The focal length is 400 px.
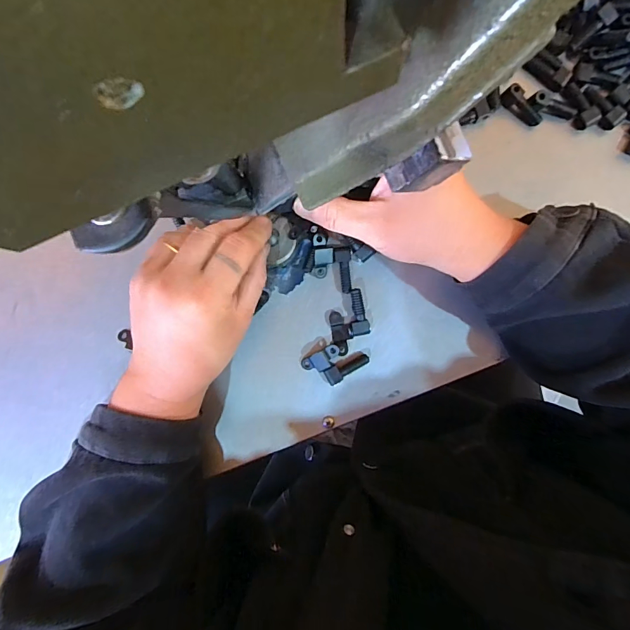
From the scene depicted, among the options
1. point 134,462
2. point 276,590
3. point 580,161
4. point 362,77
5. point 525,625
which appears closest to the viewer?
point 362,77

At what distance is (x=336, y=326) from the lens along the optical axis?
0.317 metres

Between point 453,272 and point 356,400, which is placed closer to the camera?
point 453,272

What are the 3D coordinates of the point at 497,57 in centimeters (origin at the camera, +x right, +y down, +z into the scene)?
(4.1, -5.7, 8.9)

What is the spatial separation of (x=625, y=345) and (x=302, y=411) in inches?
8.56

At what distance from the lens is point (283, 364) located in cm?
32.1

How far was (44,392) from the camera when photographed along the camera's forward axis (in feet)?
1.091

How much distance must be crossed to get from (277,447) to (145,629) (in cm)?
13.8

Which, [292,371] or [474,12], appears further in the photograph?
[292,371]

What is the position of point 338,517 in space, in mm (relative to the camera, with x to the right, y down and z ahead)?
(18, 157, 312)

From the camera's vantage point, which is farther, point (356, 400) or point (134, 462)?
point (356, 400)

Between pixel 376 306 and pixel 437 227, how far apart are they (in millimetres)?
104

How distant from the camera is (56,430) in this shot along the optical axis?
1.082 feet

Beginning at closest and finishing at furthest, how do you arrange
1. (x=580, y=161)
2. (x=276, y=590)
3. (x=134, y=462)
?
1. (x=134, y=462)
2. (x=276, y=590)
3. (x=580, y=161)

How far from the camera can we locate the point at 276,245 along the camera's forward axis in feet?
0.996

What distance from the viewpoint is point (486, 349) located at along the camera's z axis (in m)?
0.311

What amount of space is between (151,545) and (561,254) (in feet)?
1.030

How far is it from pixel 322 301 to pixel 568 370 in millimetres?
174

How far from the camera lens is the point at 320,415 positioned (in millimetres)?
318

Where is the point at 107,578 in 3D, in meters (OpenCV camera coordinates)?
(-0.129, 0.164, 0.249)

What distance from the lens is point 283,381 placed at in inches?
12.63

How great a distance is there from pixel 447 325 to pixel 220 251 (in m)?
0.182

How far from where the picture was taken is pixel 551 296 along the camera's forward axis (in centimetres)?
23.0
